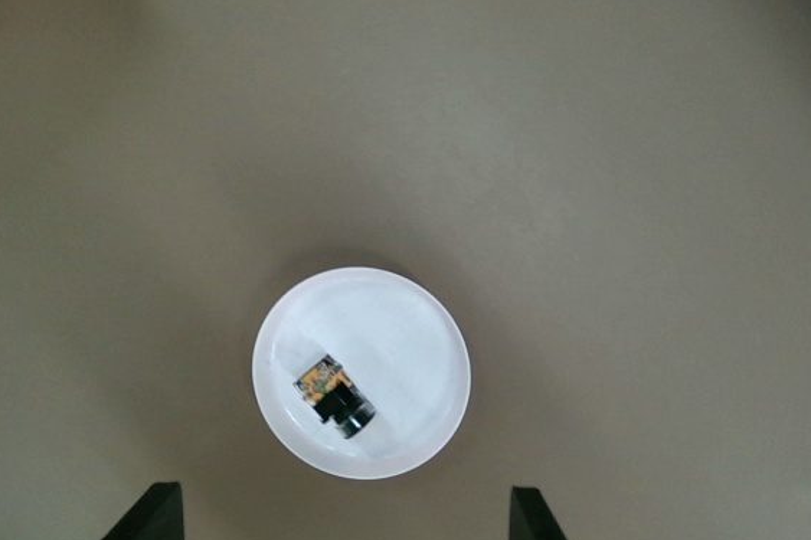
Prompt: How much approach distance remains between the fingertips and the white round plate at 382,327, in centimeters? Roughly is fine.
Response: 31

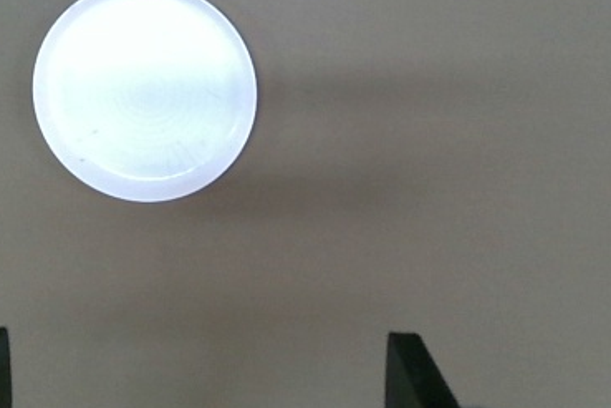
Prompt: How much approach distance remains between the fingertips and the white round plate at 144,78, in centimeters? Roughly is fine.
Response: 38

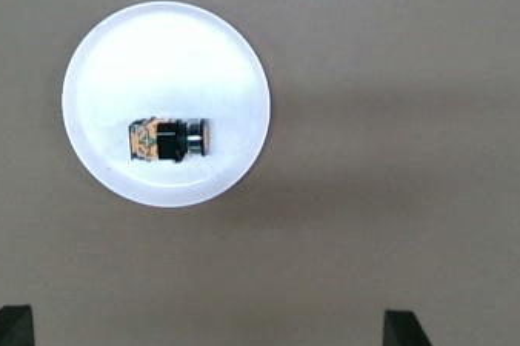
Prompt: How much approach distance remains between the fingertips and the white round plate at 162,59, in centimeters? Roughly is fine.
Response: 38

